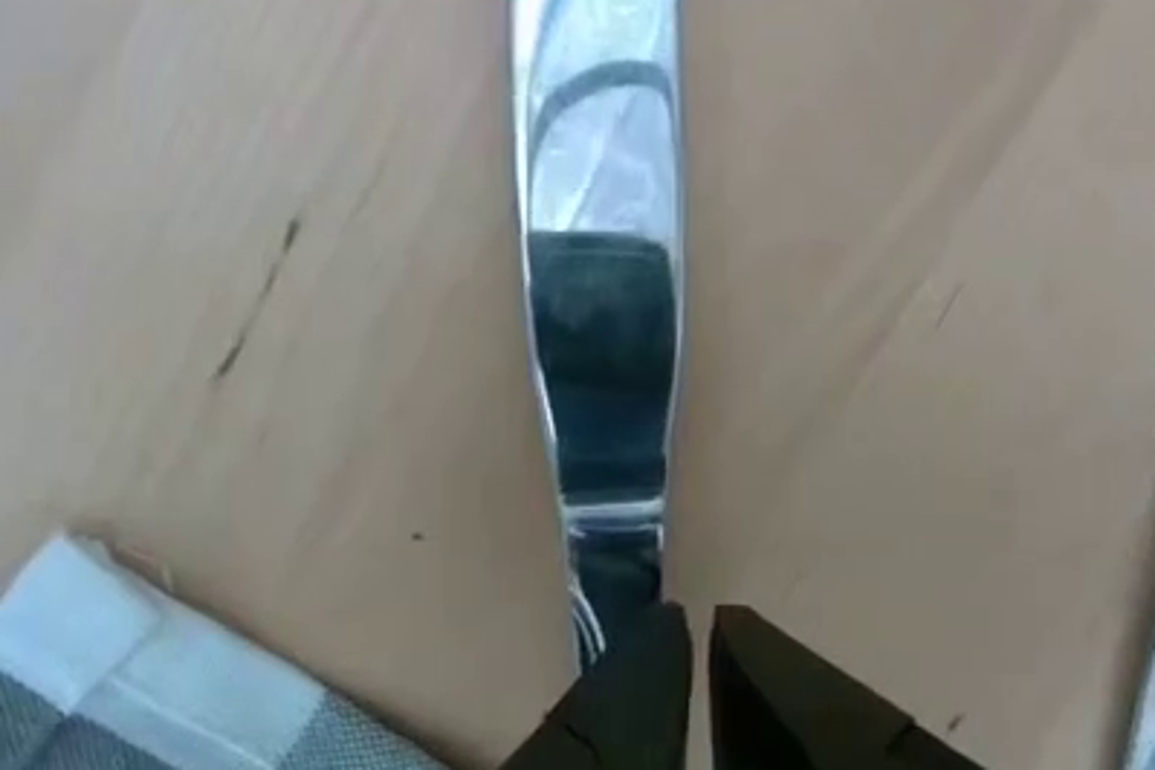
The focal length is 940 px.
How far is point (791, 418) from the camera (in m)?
0.114
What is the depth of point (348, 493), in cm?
11.1
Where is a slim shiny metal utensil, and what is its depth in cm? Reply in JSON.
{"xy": [563, 10], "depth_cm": 10.0}
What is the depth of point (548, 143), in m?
0.099
